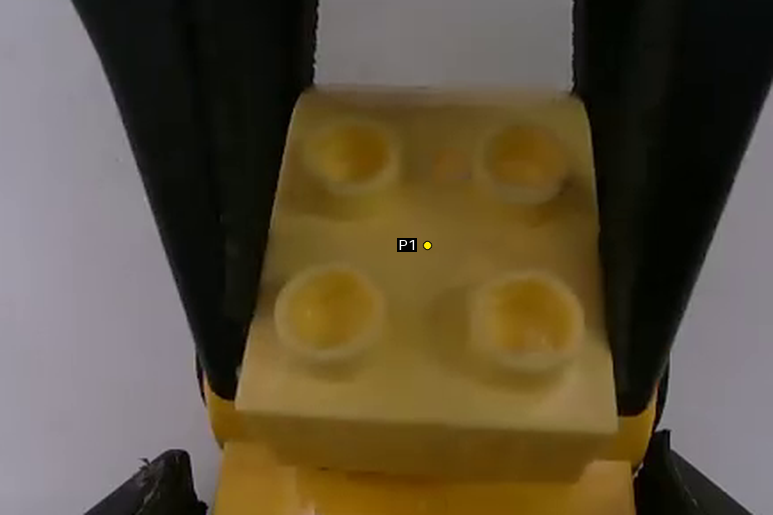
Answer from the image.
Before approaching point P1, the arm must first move 0 cm to the right and 4 cm up.
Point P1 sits 7 cm from the camera.
